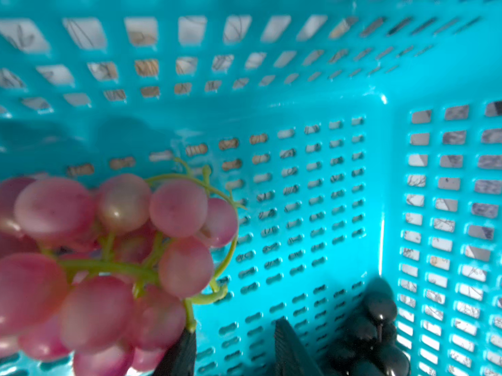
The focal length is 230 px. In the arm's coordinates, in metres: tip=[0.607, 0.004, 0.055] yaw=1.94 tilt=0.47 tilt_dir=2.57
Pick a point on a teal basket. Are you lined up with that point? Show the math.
Teal basket: at (367, 117)
Going straight down, the gripper lands at: (219, 304)
Error right in the image: about 0.088 m
Error up in the image: about 0.086 m
Image right, in the arm's axes = (cos(yaw), sin(yaw)) = (cos(1.94), sin(1.94)) = (-0.361, 0.933)
Image up, in the arm's axes = (-sin(yaw), cos(yaw)) = (-0.933, -0.361)
Move = error right * image right + error up * image up = 0.088 * (-0.361, 0.933) + 0.086 * (-0.933, -0.361) = (-0.112, 0.051) m
Target = tip + move = (0.607, 0.004) + (-0.112, 0.051) = (0.495, 0.055) m
Length of the move = sqrt((-0.112)^2 + 0.051^2) = 0.123 m
Lined up (within 0.02 m)? 0.123 >= 0.02, so no
